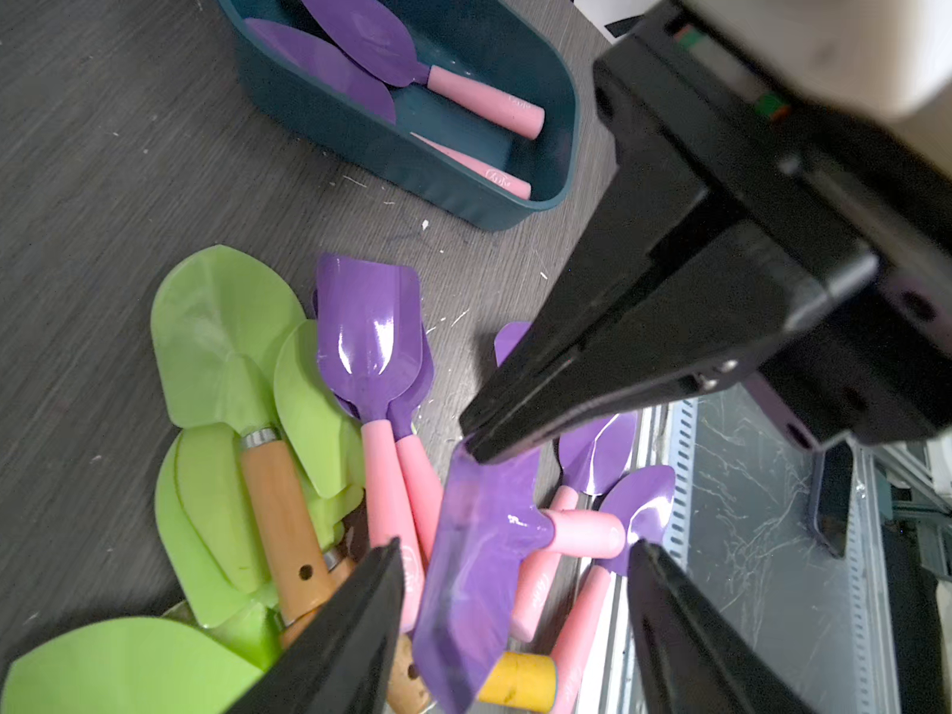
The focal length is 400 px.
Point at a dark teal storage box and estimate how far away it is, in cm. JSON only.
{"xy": [472, 35], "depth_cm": 33.3}
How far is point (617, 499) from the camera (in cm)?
34.0
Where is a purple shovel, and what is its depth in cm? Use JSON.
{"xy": [365, 28], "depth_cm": 29.9}
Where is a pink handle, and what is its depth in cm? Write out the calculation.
Pixel: (511, 112)
Opposite edges: (429, 76), (542, 126)
Span in the image = sqrt((542 - 429)^2 + (126 - 76)^2) = 124 px
True span ≈ 9.9 cm
Distance = focal length * true span / span in the image = 400 * 9.9 / 124 = 31.9 cm
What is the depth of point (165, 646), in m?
0.17
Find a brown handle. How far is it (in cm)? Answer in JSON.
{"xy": [305, 588], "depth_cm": 18.7}
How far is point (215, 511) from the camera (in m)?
0.20
